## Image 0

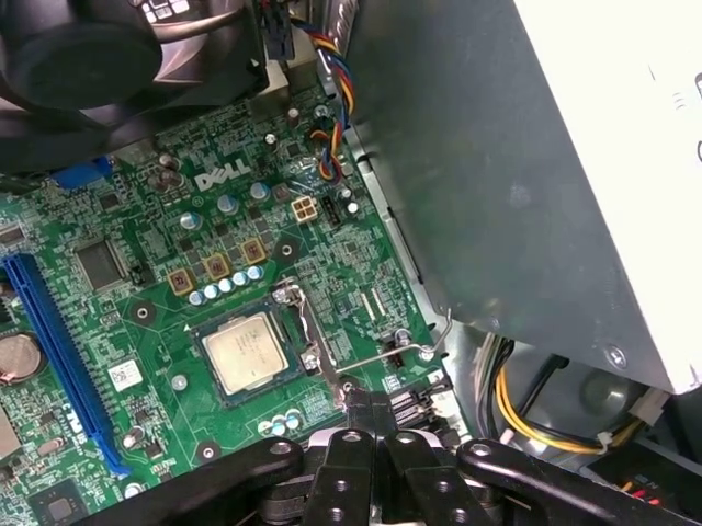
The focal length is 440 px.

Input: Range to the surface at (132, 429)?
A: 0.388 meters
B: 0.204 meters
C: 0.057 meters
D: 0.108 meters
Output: B
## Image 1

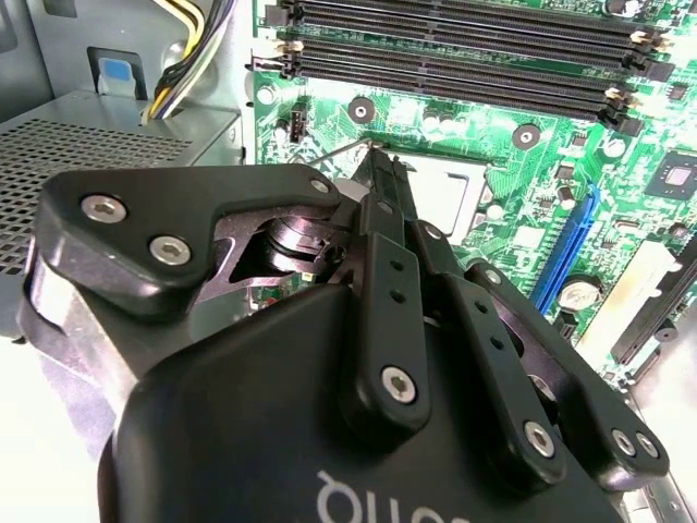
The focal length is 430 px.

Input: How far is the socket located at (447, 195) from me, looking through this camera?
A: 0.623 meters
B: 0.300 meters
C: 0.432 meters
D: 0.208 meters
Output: D
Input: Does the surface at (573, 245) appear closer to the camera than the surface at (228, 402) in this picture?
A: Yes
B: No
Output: B
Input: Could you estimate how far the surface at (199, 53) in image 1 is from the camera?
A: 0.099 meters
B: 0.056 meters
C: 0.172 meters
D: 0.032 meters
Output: C
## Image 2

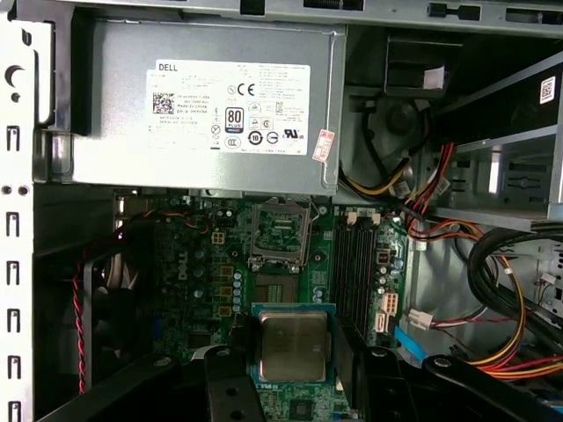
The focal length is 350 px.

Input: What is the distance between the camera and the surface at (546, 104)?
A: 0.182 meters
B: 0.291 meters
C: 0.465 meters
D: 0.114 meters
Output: A
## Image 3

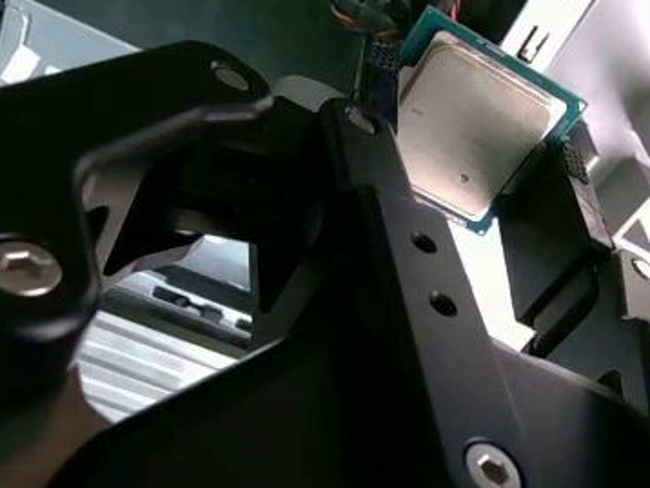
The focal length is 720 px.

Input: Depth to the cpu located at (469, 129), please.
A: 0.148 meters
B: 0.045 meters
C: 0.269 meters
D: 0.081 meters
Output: A
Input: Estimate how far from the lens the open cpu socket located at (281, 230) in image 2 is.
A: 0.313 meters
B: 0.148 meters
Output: A
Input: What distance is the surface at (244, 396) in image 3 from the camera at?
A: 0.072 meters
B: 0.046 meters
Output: A
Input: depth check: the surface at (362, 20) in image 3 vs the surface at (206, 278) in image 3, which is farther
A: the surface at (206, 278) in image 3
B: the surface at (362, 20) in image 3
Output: B
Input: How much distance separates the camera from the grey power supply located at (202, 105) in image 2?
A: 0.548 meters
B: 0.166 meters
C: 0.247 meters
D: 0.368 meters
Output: B
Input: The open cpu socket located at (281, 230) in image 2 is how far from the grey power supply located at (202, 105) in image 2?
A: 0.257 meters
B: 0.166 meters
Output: B
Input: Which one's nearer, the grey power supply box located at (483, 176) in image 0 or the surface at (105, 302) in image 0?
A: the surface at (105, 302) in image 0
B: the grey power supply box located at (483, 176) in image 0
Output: B
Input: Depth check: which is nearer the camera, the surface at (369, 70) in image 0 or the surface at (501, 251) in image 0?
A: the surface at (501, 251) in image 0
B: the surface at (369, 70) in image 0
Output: A
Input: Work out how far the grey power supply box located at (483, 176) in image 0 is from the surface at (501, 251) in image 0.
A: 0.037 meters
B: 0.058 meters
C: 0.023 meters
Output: C
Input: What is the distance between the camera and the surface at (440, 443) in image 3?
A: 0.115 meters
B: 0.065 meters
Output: B
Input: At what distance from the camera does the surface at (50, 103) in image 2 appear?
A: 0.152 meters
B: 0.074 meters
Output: A
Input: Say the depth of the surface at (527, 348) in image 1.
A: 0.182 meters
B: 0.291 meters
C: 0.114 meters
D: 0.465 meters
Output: C
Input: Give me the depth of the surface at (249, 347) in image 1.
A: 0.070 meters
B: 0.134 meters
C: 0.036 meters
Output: A
